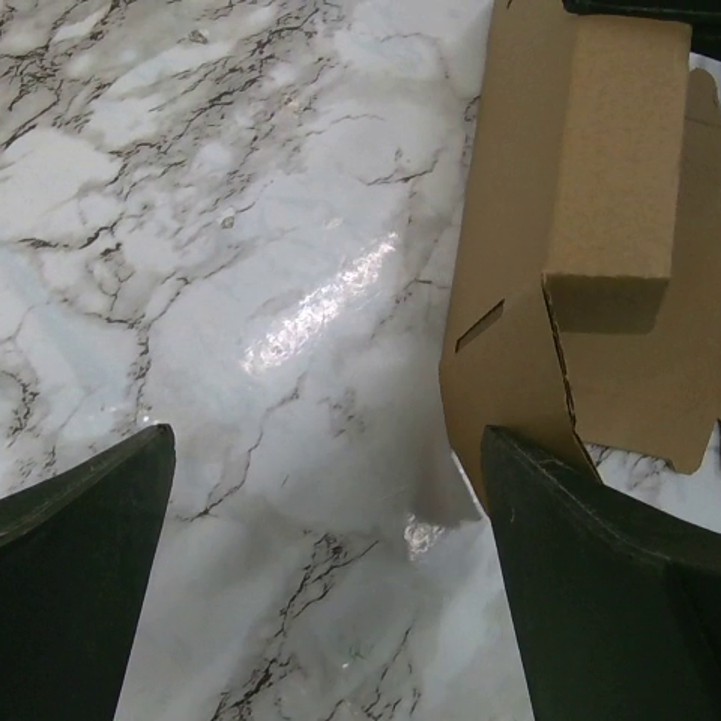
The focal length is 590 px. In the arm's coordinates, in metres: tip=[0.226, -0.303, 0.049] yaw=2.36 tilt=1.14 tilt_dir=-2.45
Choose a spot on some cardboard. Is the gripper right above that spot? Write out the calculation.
Cardboard: pixel (615, 319)
Where the gripper would land: (307, 456)
Error right in the picture: about 0.057 m
Error up in the picture: about 0.022 m
Picture right, in the arm's axes = (cos(yaw), sin(yaw)) = (cos(2.36), sin(2.36)) = (-0.710, 0.704)
Picture up, in the arm's axes = (-sin(yaw), cos(yaw)) = (-0.704, -0.710)
Move = error right * picture right + error up * picture up = 0.057 * (-0.710, 0.704) + 0.022 * (-0.704, -0.710) = (-0.056, 0.025) m
Target = tip + move = (0.226, -0.303) + (-0.056, 0.025) = (0.170, -0.278) m
Distance to move = sqrt((-0.056)^2 + 0.025^2) = 0.061 m
Lined up (within 0.02 m)? 0.061 >= 0.02, so no
